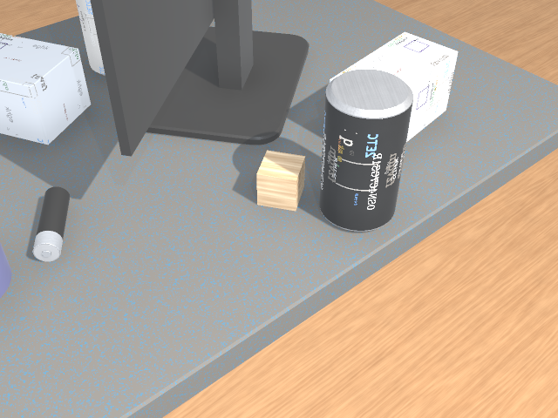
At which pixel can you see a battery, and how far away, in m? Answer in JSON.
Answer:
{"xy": [51, 225], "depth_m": 0.527}

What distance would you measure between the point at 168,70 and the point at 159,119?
122mm

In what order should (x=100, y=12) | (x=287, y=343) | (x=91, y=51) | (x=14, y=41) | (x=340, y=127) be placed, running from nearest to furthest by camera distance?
1. (x=100, y=12)
2. (x=340, y=127)
3. (x=14, y=41)
4. (x=91, y=51)
5. (x=287, y=343)

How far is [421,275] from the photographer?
1.603 m

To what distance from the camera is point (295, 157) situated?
571 mm

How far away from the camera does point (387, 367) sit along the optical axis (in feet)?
4.615

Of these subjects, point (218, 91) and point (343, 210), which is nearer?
point (343, 210)

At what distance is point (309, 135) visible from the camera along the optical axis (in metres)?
0.654

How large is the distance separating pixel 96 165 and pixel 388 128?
0.952ft

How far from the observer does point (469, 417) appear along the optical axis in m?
1.318

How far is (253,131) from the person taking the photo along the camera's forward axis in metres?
0.641

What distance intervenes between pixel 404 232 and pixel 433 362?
94.6cm

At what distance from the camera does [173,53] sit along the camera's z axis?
0.545m

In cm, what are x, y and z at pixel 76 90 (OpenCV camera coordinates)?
(-20.6, -12.1, 66.3)

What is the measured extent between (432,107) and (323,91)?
0.406ft

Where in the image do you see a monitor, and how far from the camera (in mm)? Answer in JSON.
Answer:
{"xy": [200, 93], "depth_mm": 693}

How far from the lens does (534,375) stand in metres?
1.391

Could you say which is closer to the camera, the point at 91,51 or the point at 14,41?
the point at 14,41

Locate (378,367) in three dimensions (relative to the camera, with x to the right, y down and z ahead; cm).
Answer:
(21.5, 34.3, 140.5)
